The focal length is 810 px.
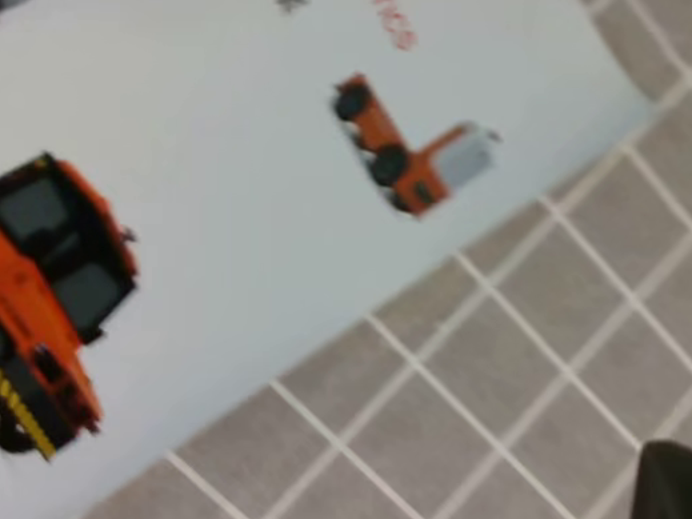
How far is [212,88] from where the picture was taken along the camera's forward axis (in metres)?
0.22

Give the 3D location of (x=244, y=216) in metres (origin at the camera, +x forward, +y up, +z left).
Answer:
(0.225, 0.012, 0.028)

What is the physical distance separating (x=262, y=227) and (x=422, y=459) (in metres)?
0.08

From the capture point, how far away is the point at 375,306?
9.21 inches

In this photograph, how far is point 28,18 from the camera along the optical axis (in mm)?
212

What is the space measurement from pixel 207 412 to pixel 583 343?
11.5cm

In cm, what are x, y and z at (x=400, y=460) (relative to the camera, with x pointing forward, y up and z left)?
(23.8, -6.0, -1.6)

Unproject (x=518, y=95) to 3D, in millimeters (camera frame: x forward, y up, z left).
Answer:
(239, 48, -50)

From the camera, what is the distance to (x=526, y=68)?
239 mm

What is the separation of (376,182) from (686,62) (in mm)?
103

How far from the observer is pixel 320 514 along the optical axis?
233mm

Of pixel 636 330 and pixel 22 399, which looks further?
pixel 636 330

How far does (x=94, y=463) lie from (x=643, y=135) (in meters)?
0.19

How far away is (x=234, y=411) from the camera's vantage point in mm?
227

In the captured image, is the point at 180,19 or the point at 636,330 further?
the point at 636,330

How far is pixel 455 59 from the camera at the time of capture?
0.23 metres

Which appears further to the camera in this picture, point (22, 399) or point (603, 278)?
point (603, 278)

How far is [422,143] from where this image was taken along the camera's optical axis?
0.23 metres

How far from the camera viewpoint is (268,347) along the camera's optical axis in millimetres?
228

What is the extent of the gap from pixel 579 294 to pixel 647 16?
85 mm

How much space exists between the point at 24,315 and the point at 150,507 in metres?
0.06
